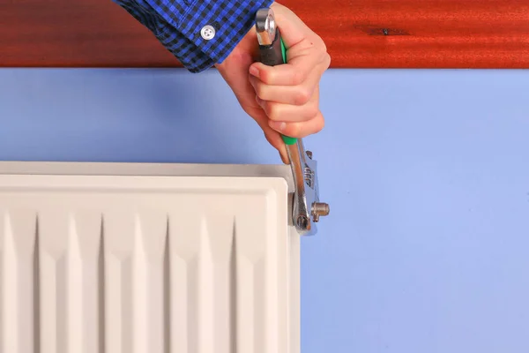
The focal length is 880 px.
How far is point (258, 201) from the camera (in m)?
0.952
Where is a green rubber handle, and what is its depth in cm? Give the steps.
Position in the image: (276, 59)
Edge pixels: (276, 28), (288, 144)
Apparent span = sqrt((288 - 276)^2 + (144 - 28)^2) = 117 px
Real span ≈ 11.2 cm
Depth = focal length * real span / apparent span = 880 * 11.2 / 117 = 84.2 cm
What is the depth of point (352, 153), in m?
1.104
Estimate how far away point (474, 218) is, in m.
1.095
